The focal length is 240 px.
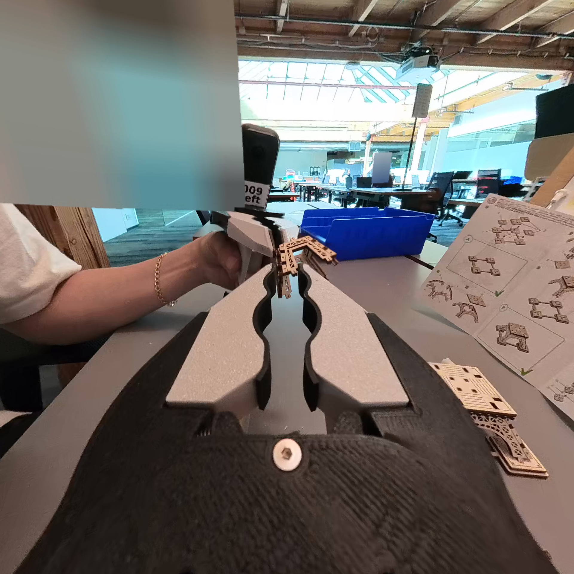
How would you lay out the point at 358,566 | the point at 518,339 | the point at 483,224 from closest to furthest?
the point at 358,566 → the point at 518,339 → the point at 483,224

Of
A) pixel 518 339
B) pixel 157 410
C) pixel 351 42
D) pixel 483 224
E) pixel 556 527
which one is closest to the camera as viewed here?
pixel 157 410

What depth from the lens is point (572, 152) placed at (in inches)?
11.82

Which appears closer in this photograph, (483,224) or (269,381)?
(269,381)

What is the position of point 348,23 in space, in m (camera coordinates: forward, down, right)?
(3.604, -3.944, 0.915)

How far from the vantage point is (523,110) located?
4775mm

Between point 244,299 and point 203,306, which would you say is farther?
point 203,306

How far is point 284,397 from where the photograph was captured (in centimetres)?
22.3

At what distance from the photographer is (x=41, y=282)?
28.5 centimetres

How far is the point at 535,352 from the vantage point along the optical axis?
24.0 centimetres

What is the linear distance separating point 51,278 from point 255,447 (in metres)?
0.37

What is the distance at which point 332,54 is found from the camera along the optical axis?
4.28m

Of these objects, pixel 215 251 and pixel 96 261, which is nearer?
pixel 215 251

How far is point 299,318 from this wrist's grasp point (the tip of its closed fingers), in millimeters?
208

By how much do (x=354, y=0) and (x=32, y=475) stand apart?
5.88 metres

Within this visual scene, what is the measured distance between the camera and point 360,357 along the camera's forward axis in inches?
2.98

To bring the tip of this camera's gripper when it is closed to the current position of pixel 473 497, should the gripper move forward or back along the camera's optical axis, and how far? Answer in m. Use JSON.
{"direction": "back", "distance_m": 0.105}

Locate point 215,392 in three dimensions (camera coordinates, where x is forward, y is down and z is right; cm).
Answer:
(6.5, 2.9, -1.9)

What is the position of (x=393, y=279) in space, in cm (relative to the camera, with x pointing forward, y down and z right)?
(48.6, -1.5, 21.5)

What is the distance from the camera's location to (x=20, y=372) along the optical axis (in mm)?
370

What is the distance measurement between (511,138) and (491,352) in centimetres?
703.4

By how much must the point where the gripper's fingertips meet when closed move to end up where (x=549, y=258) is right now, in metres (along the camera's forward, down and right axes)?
(0.108, -0.016, 0.284)

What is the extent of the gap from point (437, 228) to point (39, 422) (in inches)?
212.60

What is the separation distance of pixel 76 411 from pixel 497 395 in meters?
0.34

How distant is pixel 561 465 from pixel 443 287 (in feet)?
0.70

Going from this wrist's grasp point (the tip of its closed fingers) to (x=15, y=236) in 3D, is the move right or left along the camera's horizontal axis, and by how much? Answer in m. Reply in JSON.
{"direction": "left", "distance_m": 0.303}

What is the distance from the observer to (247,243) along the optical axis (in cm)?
17.6
